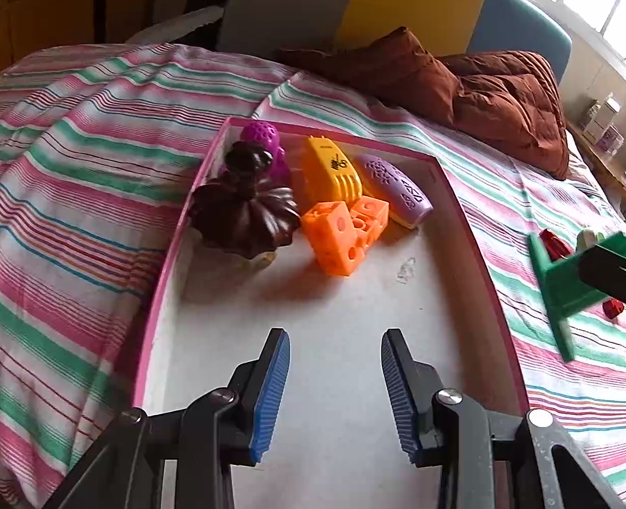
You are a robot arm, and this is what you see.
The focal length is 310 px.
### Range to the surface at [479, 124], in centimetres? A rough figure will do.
It's about 38 centimetres away.

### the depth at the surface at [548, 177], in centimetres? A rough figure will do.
The surface at [548, 177] sits about 43 centimetres away.

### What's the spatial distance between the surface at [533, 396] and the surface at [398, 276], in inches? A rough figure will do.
About 5 inches.

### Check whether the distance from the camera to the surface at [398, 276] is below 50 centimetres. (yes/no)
Yes.

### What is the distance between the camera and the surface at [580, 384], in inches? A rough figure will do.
It's 7 inches away.

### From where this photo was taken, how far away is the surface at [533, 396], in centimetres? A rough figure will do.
Close to 16 centimetres.

